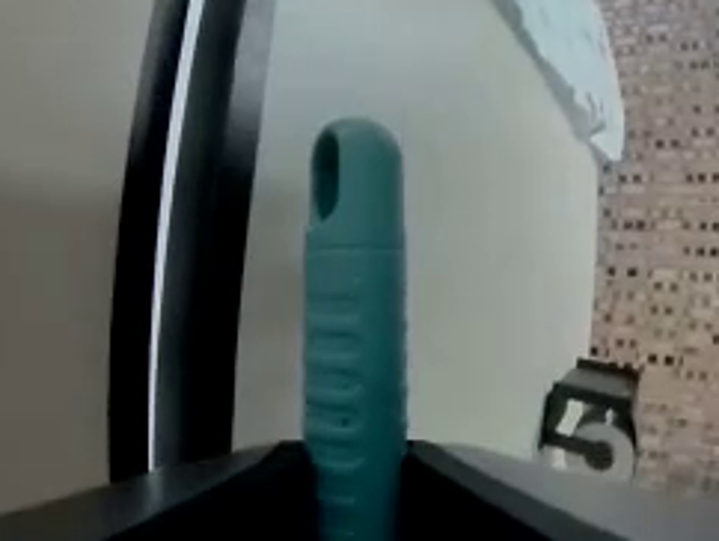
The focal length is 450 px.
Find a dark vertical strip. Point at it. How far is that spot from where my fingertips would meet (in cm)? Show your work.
Where the fingertips would meet: at (383, 426), depth ≈ 11.0 cm
Dark vertical strip: at (206, 254), depth ≈ 13.7 cm
Forward = object depth − fingertip depth = 13.7 − 11.0 = 2.7 cm
Right of the fingertips ≈ -5.4 cm
Down from the fingertips ≈ -4.3 cm
Distance = √(forward² + right² + down²) = √(2.7² + (-5.4)² + (-4.3)²) = 7.4 cm
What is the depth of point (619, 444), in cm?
45.9
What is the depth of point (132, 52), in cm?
13.0
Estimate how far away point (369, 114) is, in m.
0.205
